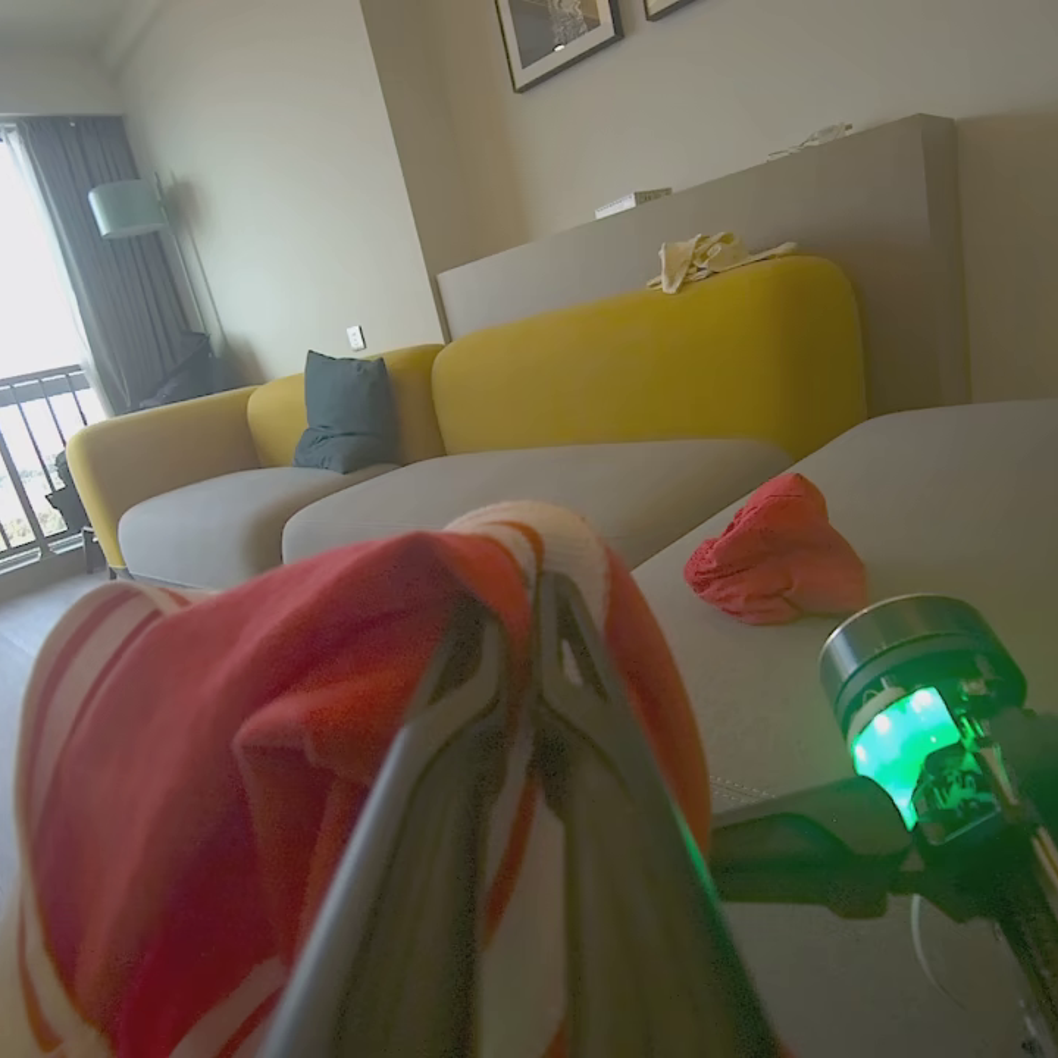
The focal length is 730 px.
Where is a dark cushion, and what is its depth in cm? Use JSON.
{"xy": [351, 438], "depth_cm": 206.7}
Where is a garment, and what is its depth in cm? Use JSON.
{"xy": [704, 254], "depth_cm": 148.2}
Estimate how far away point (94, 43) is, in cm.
301.2
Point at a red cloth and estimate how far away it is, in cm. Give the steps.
Location: (776, 570)
Endpoints: (714, 604), (837, 532)
Size in pixels = sqrt((837 - 714)**2 + (604 - 532)**2) = 143 px
Real size ~ 11.9 cm
Distance = focal length * real size / size in pixels = 730 * 11.9 / 143 = 60.7 cm
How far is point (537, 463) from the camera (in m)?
1.490
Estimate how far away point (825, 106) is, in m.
1.606
